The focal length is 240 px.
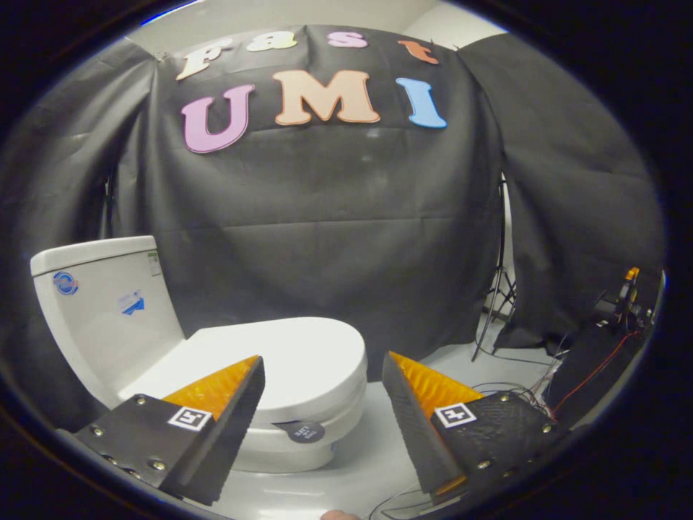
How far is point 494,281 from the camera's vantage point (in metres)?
1.136

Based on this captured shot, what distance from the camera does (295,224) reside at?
0.756m

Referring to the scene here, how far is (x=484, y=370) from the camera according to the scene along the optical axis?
0.845m

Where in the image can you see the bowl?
[299, 432]

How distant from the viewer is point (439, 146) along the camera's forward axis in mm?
762

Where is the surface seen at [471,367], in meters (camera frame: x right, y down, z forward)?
(0.596, 0.563, 0.887)

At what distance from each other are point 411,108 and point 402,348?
1.101 metres

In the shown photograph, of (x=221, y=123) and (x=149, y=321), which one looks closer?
(x=149, y=321)

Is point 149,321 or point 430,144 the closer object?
point 149,321

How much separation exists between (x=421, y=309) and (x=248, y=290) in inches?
25.17

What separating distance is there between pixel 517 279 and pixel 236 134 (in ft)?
4.674

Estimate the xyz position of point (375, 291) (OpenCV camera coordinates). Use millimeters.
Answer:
(101, 125, 816)

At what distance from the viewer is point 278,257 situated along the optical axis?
29.85 inches

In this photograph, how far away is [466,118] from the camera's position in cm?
73.1

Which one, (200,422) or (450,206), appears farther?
(450,206)

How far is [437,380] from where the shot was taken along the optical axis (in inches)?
3.92

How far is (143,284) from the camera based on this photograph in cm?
40.4

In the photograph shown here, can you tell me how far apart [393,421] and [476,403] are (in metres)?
0.771
